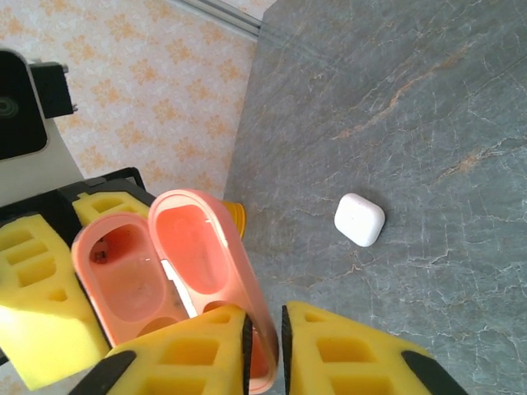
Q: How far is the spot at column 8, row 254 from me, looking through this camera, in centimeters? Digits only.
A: 10.2
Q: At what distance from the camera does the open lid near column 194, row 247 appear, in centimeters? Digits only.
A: 9.0
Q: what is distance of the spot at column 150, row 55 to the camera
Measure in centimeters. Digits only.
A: 70.7
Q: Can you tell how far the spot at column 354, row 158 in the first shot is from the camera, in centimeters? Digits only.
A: 37.4
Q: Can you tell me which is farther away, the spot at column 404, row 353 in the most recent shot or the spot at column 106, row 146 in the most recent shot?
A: spot at column 106, row 146 in the most recent shot
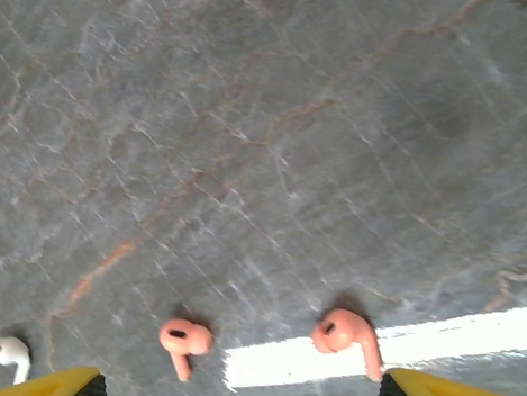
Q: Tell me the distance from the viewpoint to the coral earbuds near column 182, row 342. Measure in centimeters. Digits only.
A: 18.8
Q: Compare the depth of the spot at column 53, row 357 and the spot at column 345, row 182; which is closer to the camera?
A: spot at column 345, row 182
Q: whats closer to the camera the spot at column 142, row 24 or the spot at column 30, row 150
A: spot at column 142, row 24
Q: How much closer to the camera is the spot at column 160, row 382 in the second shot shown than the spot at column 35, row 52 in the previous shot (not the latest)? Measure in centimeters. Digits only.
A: 40.6
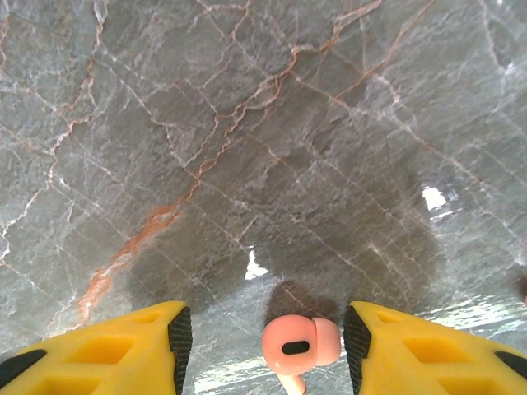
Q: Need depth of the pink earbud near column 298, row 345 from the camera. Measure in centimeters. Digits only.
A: 8.3
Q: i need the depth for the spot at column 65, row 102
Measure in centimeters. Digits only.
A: 7.8
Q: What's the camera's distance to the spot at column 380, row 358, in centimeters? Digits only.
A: 6.7
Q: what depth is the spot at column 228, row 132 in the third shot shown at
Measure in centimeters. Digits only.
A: 7.6
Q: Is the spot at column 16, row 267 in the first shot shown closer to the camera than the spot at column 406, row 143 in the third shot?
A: No
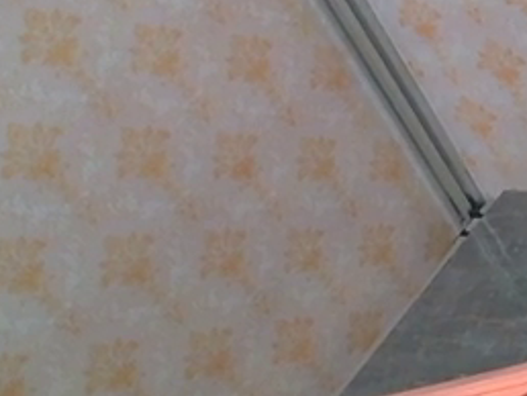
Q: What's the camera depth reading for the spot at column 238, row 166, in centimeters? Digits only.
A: 78.4
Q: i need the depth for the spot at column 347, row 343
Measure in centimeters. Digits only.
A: 85.9
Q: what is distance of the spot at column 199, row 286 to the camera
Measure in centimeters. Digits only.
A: 76.7
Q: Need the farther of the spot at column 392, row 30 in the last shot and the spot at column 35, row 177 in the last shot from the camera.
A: spot at column 392, row 30 in the last shot
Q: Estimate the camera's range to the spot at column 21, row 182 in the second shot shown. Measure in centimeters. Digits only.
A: 21.7
